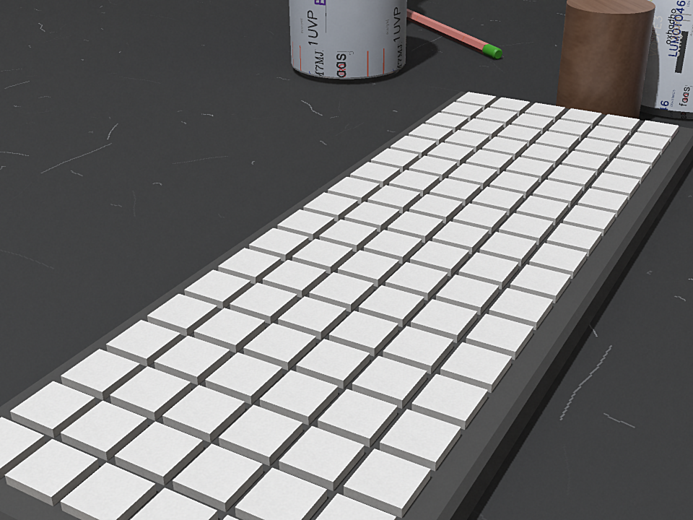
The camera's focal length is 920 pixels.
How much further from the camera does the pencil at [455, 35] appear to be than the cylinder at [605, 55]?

18cm.

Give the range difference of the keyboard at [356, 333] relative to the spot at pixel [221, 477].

6cm.

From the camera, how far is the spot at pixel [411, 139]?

43cm.

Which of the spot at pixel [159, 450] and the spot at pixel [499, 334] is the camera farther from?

The spot at pixel [499, 334].

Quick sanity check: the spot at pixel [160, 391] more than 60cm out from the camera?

No.

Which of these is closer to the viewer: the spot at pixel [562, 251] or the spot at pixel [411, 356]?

The spot at pixel [411, 356].

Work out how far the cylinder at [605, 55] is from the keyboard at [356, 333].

26cm.

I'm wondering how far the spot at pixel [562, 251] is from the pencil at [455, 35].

35cm.

